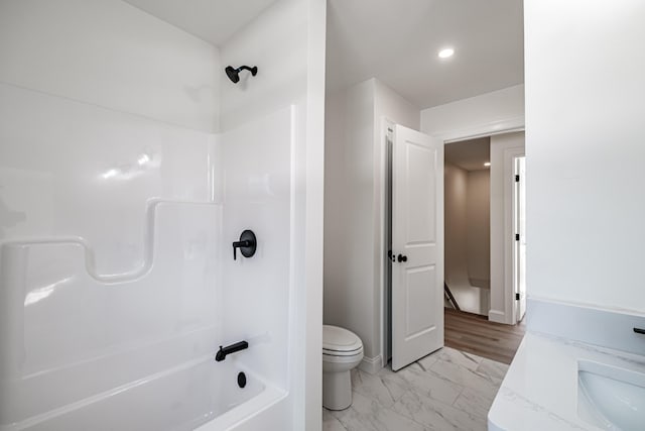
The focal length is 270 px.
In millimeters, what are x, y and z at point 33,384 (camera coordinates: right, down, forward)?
(-1228, 716, 1134)

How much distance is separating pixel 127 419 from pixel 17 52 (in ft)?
5.70

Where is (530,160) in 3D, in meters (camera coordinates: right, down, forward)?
(0.76, -0.20, 0.98)

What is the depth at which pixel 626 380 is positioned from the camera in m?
0.67

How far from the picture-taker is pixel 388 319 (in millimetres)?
2461

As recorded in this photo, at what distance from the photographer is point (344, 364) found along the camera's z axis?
1.73 metres

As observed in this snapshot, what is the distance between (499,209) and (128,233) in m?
3.94

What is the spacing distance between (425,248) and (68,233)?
253cm

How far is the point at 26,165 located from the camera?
1.16 meters

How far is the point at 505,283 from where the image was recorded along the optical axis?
3377 mm

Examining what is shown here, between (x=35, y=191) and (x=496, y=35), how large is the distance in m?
2.70

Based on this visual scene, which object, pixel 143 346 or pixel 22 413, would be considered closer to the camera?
pixel 22 413

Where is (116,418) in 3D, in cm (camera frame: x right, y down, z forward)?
(-98, 96, 126)

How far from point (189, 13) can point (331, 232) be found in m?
1.90

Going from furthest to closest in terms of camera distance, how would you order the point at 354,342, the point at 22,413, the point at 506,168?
the point at 506,168 > the point at 354,342 > the point at 22,413

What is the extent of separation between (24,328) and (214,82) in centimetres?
163

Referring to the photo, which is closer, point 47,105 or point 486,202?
point 47,105

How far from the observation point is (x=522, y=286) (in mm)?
3498

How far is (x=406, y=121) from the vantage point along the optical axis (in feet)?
8.84

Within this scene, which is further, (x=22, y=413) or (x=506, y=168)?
(x=506, y=168)

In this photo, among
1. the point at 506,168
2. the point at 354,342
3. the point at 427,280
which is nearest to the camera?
the point at 354,342

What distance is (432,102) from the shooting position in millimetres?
2734

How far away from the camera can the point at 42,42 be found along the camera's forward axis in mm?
1217
